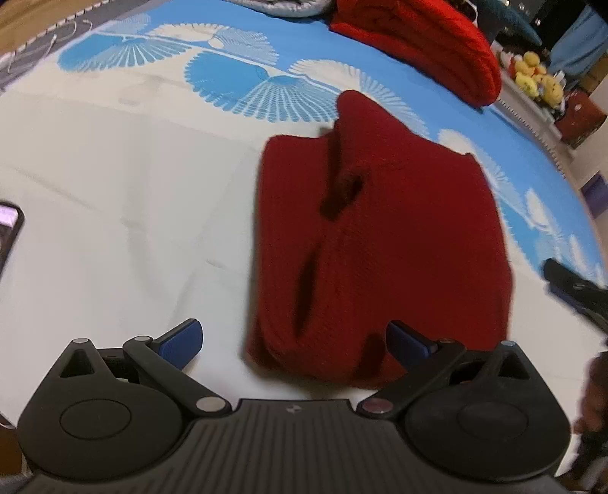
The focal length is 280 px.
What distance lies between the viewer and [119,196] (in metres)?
0.221

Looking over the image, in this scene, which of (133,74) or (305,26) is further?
(305,26)

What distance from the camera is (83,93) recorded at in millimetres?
260

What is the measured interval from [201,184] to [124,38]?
425 millimetres

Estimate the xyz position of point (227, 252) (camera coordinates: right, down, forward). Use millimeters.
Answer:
(-57, -3, 231)

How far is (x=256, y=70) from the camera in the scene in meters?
0.381

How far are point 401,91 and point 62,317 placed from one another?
687 mm

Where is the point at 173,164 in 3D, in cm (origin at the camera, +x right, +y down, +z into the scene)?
(-12.2, -9.0, 25.4)

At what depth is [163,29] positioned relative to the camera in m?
0.387

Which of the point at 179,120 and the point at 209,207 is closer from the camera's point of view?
the point at 209,207

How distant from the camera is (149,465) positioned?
38mm

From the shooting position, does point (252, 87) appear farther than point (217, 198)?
Yes

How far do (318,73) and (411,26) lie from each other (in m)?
0.414

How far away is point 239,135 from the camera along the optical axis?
29.8 cm

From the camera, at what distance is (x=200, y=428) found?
52mm

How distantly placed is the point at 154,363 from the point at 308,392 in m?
0.147

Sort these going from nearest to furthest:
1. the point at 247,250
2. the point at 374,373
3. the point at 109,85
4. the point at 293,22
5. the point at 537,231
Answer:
the point at 374,373
the point at 247,250
the point at 109,85
the point at 537,231
the point at 293,22

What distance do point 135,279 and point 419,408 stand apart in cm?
20.8

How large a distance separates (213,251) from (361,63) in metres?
0.577

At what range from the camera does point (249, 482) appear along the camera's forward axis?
1.49 inches

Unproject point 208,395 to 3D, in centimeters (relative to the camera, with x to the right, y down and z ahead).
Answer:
(-2.3, 3.6, 6.5)

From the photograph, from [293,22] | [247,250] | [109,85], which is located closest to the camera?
[247,250]

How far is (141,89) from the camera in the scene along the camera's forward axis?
11.44 inches
